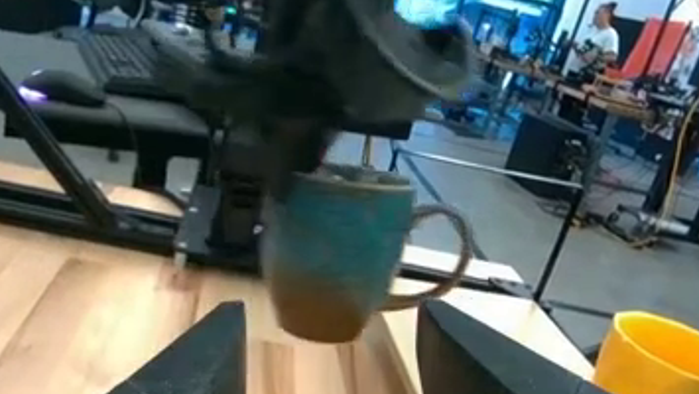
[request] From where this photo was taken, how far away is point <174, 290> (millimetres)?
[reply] 618
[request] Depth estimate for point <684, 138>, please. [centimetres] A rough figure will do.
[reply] 412
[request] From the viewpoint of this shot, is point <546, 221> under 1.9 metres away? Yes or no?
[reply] no
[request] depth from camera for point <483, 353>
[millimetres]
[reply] 85
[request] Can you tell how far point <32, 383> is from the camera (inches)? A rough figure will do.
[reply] 17
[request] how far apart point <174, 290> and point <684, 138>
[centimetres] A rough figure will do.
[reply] 415
